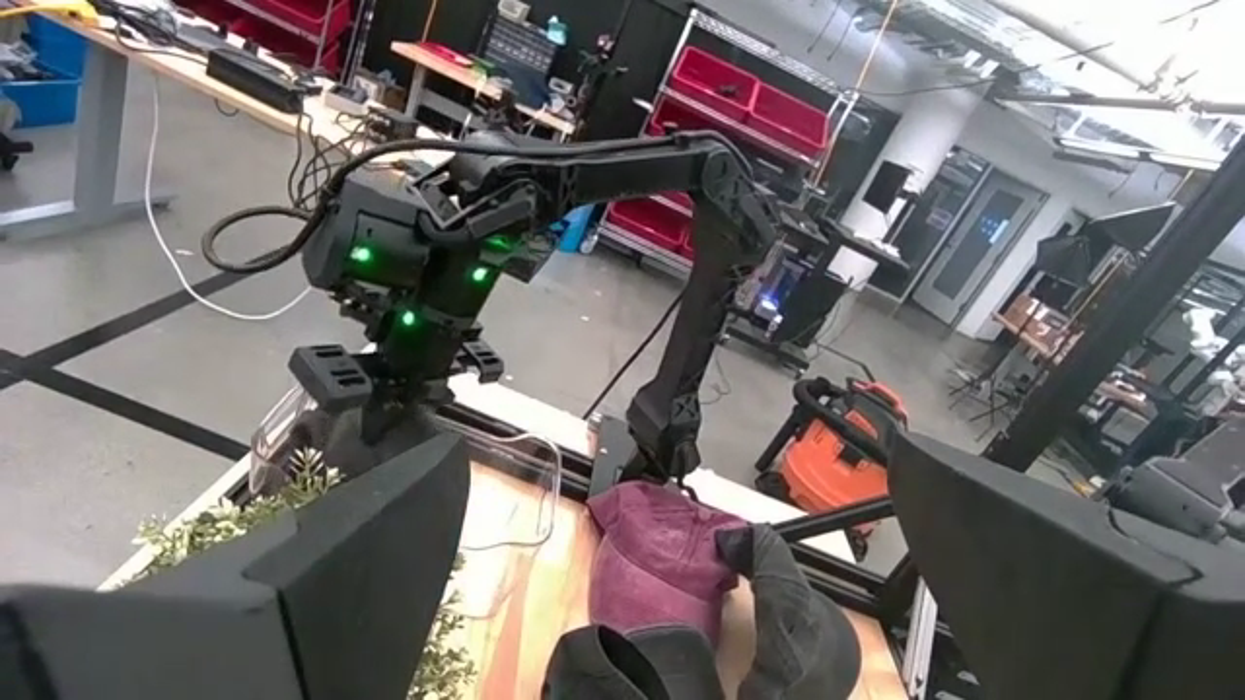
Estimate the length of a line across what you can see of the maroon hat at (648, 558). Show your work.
Real size ≈ 14.4 cm
Edges: (597, 552), (730, 570)
Size in pixels = sqrt((730 - 597)^2 + (570 - 552)^2) = 134 px
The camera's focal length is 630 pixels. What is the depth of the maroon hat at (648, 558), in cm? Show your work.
Distance from the camera = focal length * real size / size in pixels = 630 * 14.4 / 134 = 67.7 cm
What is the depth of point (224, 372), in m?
2.04
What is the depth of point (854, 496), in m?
2.38
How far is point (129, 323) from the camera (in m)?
2.03
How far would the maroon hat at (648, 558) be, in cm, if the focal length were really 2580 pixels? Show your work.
Distance from the camera = focal length * real size / size in pixels = 2580 * 14.4 / 134 = 277.3 cm
